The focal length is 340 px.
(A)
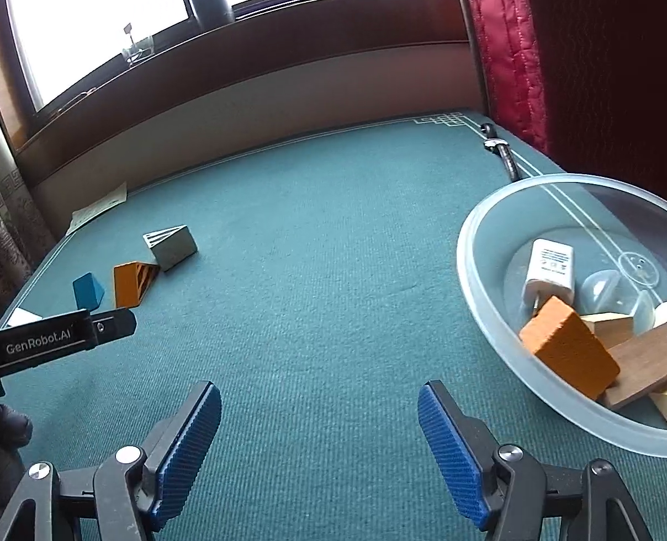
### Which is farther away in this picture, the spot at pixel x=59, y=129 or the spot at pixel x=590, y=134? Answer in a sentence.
For the spot at pixel x=59, y=129 versus the spot at pixel x=590, y=134, the deeper object is the spot at pixel x=59, y=129.

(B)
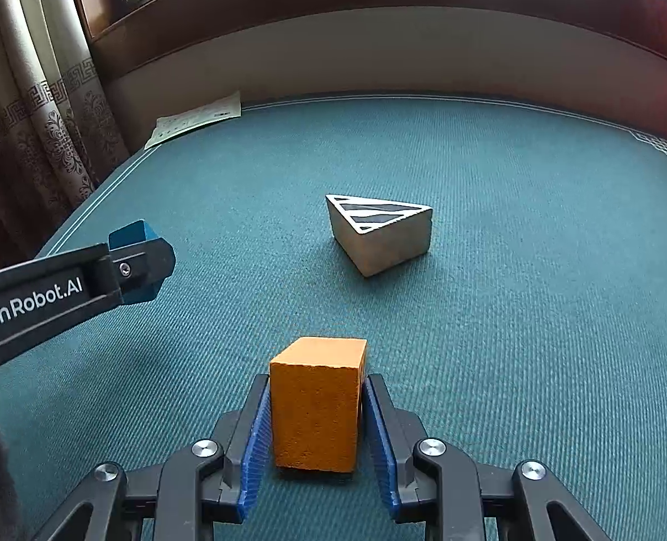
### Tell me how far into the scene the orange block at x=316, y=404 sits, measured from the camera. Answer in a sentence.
The camera is separated from the orange block at x=316, y=404 by 4.0 in.

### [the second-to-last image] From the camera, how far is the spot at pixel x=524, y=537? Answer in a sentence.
Relative to the camera, the spot at pixel x=524, y=537 sits at a depth of 1.7 in.

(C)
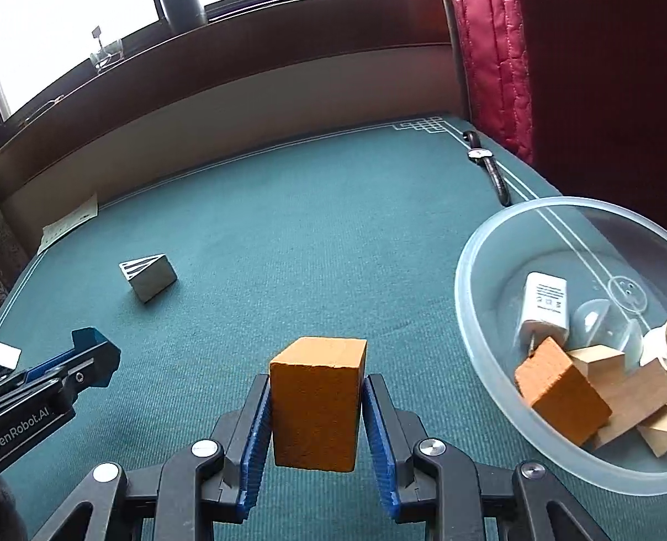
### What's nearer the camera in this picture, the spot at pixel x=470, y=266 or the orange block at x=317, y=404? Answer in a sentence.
Of the orange block at x=317, y=404 and the spot at pixel x=470, y=266, the one nearer the lens is the orange block at x=317, y=404.

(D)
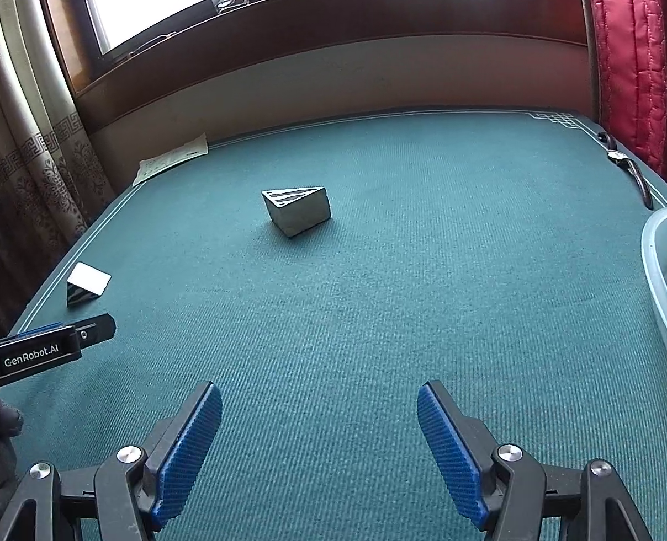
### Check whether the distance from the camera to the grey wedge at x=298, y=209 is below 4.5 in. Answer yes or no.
No

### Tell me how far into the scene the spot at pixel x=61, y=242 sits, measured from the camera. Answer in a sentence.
The estimated depth of the spot at pixel x=61, y=242 from the camera is 25.1 in.

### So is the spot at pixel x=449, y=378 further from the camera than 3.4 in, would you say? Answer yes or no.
Yes

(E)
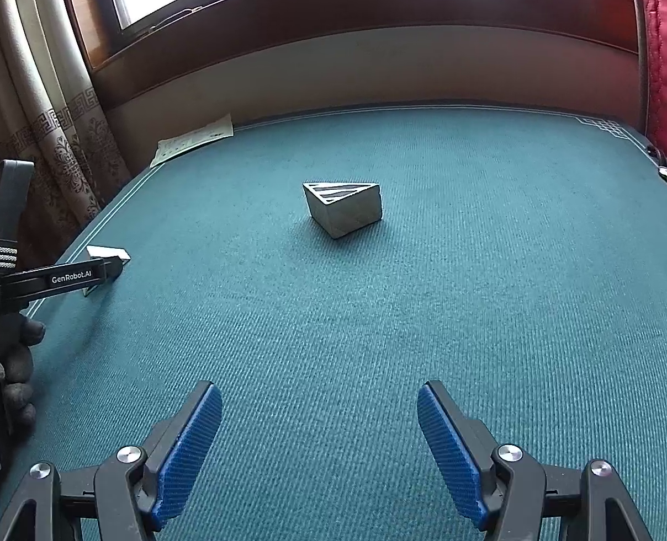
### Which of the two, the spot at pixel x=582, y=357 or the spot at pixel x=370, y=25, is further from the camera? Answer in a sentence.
Checking the spot at pixel x=582, y=357 against the spot at pixel x=370, y=25, the farther from the camera turns out to be the spot at pixel x=370, y=25.

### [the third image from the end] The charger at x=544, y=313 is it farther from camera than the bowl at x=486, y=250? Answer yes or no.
No

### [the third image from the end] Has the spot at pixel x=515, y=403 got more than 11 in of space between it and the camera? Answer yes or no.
No

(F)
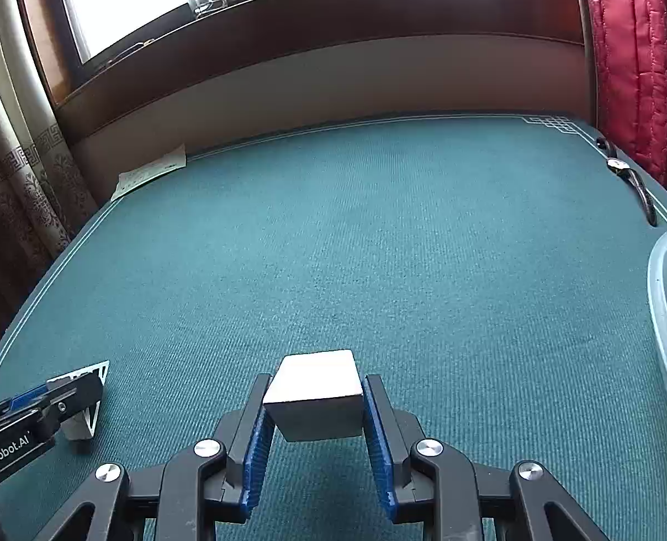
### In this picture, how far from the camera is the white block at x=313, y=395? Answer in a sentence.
The depth of the white block at x=313, y=395 is 3.8 in.

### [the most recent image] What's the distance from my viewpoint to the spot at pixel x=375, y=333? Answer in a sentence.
Measured from the camera, the spot at pixel x=375, y=333 is 7.4 in away.

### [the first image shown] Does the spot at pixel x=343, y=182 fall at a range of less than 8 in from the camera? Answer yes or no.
No

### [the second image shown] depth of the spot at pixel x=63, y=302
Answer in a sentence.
The spot at pixel x=63, y=302 has a depth from the camera of 2.4 in.

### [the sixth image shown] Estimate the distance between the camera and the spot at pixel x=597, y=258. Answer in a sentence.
The spot at pixel x=597, y=258 sits 7.5 in from the camera.

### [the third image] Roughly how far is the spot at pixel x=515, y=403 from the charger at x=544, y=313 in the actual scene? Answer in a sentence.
Going straight from the spot at pixel x=515, y=403 to the charger at x=544, y=313 covers 2.7 in.

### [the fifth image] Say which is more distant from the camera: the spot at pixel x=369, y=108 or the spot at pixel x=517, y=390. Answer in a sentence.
Measured from the camera, the farther of the spot at pixel x=369, y=108 and the spot at pixel x=517, y=390 is the spot at pixel x=369, y=108.

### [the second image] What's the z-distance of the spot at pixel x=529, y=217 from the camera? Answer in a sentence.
The distance between the lens and the spot at pixel x=529, y=217 is 7.6 in.

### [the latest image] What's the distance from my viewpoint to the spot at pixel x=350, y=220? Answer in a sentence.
The camera's distance to the spot at pixel x=350, y=220 comes out to 11.0 in.

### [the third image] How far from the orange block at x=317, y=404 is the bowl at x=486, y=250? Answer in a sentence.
Going straight from the bowl at x=486, y=250 to the orange block at x=317, y=404 covers 6.4 in.

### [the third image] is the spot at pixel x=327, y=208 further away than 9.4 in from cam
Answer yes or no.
Yes

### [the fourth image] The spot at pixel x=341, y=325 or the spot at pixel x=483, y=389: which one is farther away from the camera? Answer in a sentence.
Out of the spot at pixel x=341, y=325 and the spot at pixel x=483, y=389, the one further from the camera is the spot at pixel x=341, y=325.

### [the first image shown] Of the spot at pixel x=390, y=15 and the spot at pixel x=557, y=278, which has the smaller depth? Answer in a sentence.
Looking at the spot at pixel x=390, y=15 and the spot at pixel x=557, y=278, the camera sits closer to the spot at pixel x=557, y=278.

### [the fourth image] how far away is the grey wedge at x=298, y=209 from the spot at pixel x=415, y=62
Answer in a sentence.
The estimated distance from the grey wedge at x=298, y=209 to the spot at pixel x=415, y=62 is 15.2 in.

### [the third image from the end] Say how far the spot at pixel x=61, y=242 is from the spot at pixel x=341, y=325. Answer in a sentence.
The estimated distance from the spot at pixel x=341, y=325 to the spot at pixel x=61, y=242 is 31.8 in.

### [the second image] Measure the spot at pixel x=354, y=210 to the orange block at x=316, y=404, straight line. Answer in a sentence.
The distance from the spot at pixel x=354, y=210 to the orange block at x=316, y=404 is 3.9 in.

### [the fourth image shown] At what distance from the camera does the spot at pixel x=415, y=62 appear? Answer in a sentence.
The spot at pixel x=415, y=62 is at a depth of 18.3 in.

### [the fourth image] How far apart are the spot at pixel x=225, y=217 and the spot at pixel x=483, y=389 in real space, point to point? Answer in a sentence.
The distance of the spot at pixel x=225, y=217 from the spot at pixel x=483, y=389 is about 11.1 in.

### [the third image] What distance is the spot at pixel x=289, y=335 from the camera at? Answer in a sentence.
The spot at pixel x=289, y=335 lies at roughly 8.8 in from the camera.

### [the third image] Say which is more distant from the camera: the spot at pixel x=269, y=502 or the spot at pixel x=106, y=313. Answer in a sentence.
Between the spot at pixel x=106, y=313 and the spot at pixel x=269, y=502, the one that lies farther from the camera is the spot at pixel x=106, y=313.

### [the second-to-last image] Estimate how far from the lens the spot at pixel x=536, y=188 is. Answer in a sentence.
The camera's distance to the spot at pixel x=536, y=188 comes out to 9.8 in.

